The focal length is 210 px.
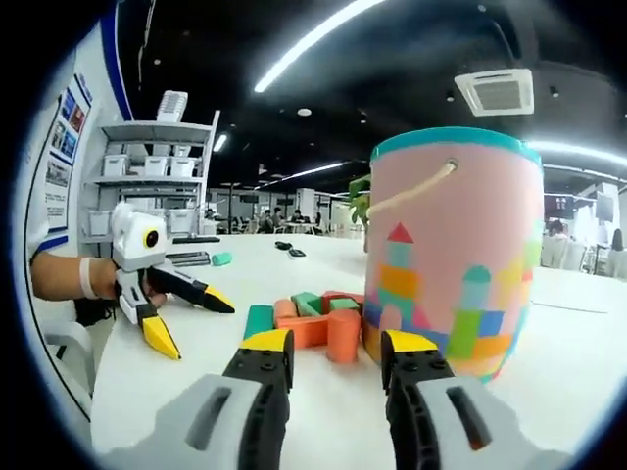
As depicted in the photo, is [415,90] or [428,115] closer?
[415,90]

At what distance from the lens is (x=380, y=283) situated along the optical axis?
0.167 meters

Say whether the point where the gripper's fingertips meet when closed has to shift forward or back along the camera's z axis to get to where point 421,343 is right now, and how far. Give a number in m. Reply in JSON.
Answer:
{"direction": "back", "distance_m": 0.044}

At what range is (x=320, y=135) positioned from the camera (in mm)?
3788

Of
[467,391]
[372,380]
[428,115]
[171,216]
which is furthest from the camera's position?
[428,115]

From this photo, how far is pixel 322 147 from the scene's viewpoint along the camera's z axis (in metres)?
4.307

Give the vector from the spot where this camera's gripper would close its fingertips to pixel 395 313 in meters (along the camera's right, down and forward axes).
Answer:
(0.039, 0.002, 0.019)

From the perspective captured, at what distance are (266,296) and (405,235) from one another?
0.839ft

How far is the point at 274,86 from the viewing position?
2220mm

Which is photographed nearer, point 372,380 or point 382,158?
point 372,380

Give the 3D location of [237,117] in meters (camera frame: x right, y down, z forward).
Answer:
(-1.654, -2.188, 2.929)

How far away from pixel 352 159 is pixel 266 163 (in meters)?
2.248

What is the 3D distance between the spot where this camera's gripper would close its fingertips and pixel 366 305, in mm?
71

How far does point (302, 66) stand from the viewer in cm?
181.8

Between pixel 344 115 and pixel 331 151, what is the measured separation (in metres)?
1.514

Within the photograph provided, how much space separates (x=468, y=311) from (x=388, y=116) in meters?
3.527

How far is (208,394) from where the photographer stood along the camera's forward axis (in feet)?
0.141

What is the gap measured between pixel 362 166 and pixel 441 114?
2.977m

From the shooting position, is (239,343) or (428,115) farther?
(428,115)

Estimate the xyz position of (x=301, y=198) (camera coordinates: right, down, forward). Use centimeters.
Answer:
(-79.6, -113.5, 554.8)

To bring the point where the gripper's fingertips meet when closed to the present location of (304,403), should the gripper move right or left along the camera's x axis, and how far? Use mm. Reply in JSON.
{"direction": "left", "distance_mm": 30}

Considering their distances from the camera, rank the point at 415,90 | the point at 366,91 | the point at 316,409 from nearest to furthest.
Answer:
the point at 316,409
the point at 415,90
the point at 366,91

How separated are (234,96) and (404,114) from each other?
104.61 inches

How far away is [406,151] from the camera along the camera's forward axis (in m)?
0.137

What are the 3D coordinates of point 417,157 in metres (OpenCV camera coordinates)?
(0.062, -0.058, 0.128)

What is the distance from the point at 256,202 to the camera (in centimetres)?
555.8

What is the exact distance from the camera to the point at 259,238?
3.940 feet
